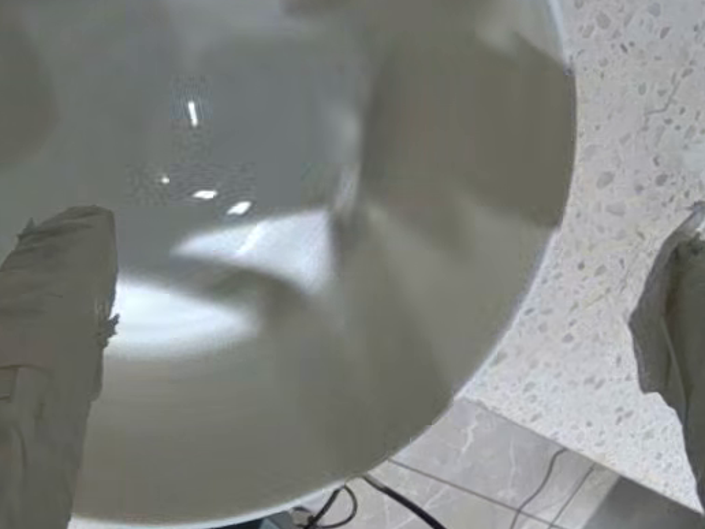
The estimated depth of the spot at column 387, row 157 from the camera is 19.4 cm.
The white bowl at column 191, row 127 and the spot at column 387, row 157 are 4.3 cm apart.
Checking the spot at column 257, row 207 against the spot at column 667, row 227, the one with less depth is the spot at column 257, row 207.
